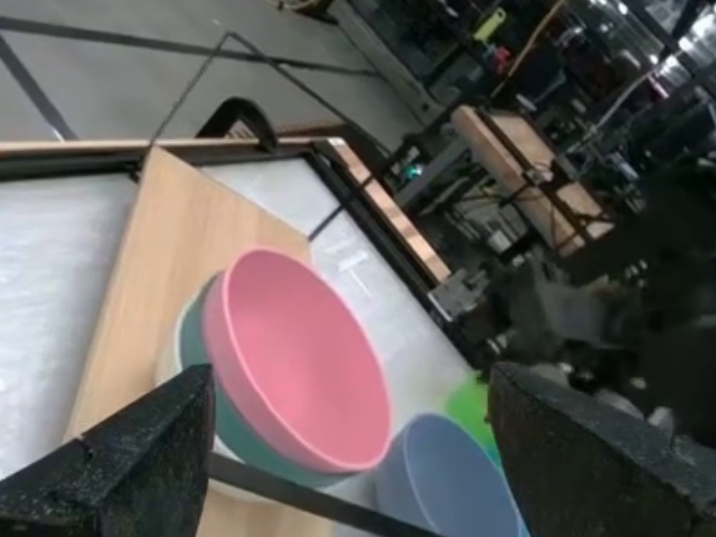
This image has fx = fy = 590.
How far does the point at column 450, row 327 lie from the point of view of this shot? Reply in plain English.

0.877 metres, roughly.

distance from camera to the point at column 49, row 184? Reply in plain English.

It's 0.485 metres away.

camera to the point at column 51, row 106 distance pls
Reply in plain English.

Roughly 1.778 metres.

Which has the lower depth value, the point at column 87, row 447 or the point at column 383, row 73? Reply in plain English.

The point at column 87, row 447 is nearer the lens.

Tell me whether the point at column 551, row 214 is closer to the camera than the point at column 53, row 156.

no

